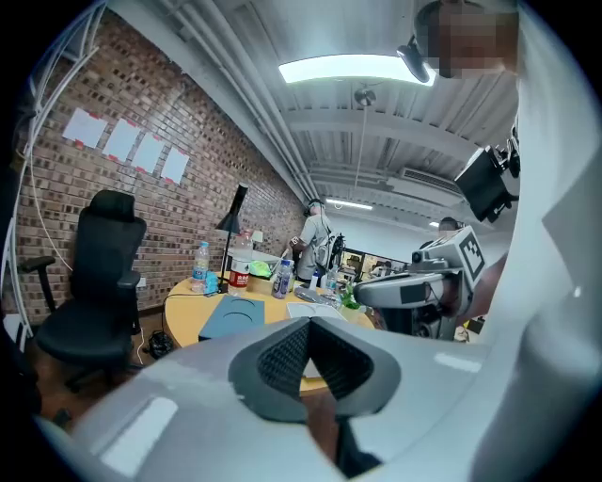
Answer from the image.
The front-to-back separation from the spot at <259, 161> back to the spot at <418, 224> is 1.29 metres.
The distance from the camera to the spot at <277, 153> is 2.42 metres.
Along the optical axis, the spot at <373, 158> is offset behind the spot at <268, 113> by 0.72 metres.
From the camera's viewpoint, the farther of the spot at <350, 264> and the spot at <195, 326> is the spot at <350, 264>.
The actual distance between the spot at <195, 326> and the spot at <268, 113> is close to 2.34 metres.
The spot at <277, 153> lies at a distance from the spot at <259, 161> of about 0.51 metres.
